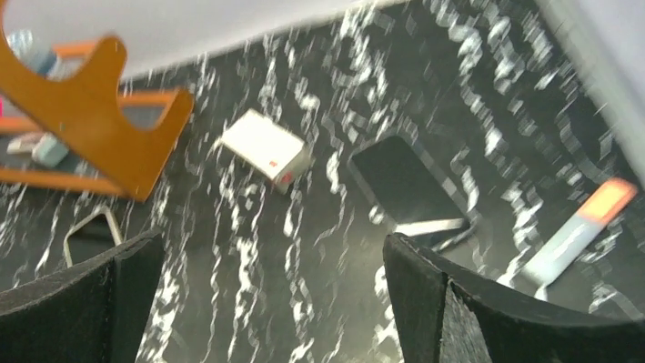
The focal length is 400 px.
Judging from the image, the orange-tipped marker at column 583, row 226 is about 122 millimetres long.
